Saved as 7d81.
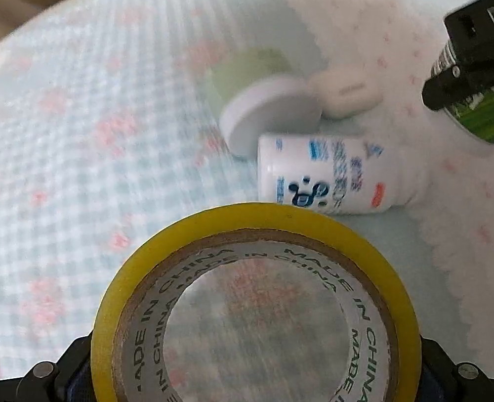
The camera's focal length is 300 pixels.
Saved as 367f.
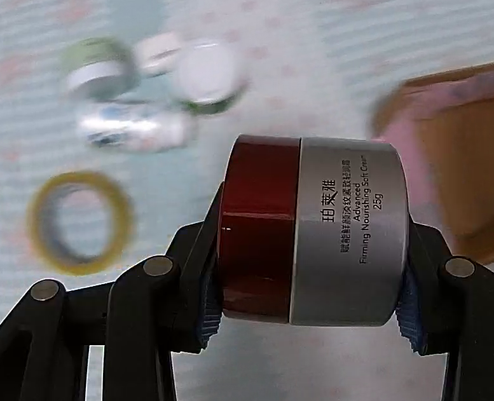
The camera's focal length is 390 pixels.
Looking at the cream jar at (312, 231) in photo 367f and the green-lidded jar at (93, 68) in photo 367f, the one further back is the green-lidded jar.
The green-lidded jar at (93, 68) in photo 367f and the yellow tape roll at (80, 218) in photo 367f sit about 6 inches from each other.
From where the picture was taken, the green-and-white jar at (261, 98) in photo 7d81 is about 7 inches away.
